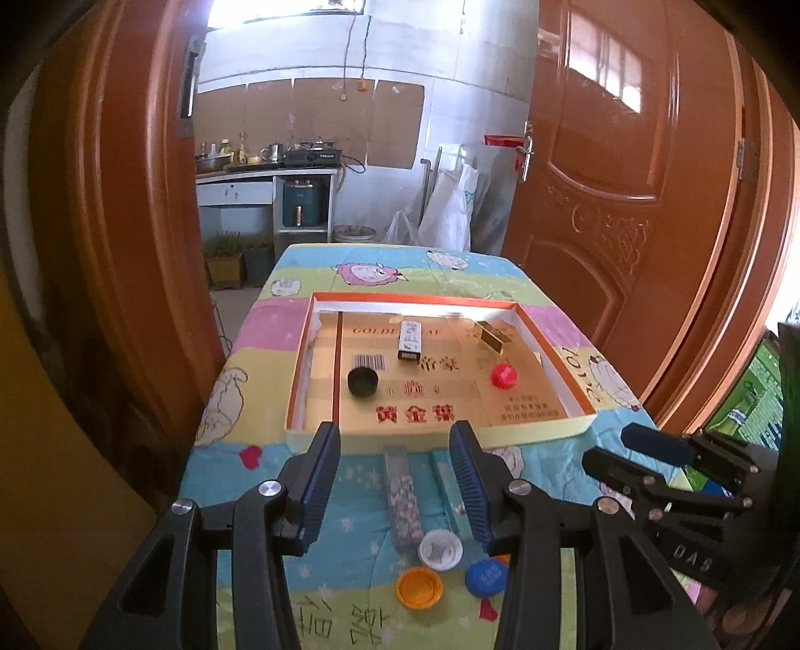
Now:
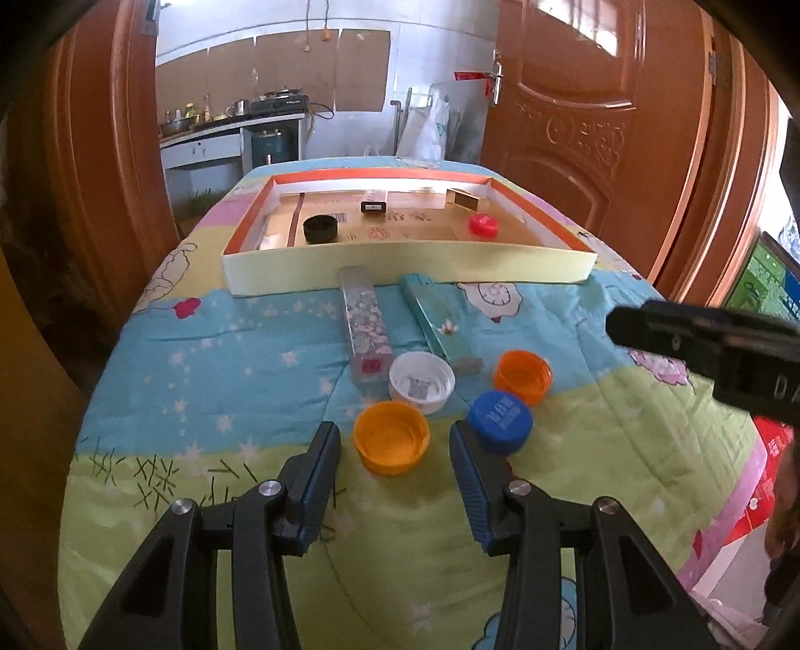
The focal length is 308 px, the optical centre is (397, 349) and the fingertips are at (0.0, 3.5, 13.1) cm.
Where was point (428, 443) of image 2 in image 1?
[441, 593]
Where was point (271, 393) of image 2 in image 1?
[336, 552]
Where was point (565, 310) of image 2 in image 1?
[558, 473]
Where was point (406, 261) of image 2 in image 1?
[436, 439]
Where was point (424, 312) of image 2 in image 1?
[446, 491]
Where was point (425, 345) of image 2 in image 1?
[444, 515]
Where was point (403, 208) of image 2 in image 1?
[435, 351]
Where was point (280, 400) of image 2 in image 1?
[342, 557]
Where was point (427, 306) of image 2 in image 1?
[449, 487]
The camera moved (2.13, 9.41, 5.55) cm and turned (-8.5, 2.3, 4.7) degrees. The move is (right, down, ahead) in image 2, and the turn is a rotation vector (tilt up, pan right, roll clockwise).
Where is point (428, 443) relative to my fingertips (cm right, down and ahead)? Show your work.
Same point in image 1: (441, 593)
Lens distortion: too large to triangulate
Estimated depth: about 11.5 cm
Right of the camera: about 1.2 cm
Down from the camera: about 3.7 cm
From the fingertips = (right, down, depth) - fingertips = (1.2, 3.7, 11.5) - (0.0, 3.5, 13.1) = (1.2, 0.2, -1.6) cm
Between the fingers? yes
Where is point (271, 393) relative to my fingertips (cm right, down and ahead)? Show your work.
Same point in image 1: (336, 552)
Lens distortion: too large to triangulate
Estimated depth: about 13.6 cm
Right of the camera: about -6.0 cm
Down from the camera: about 2.1 cm
From the fingertips = (right, down, depth) - fingertips = (-6.0, 2.1, 13.6) - (0.0, 3.5, 13.1) = (-6.0, -1.4, 0.5) cm
Between the fingers? no
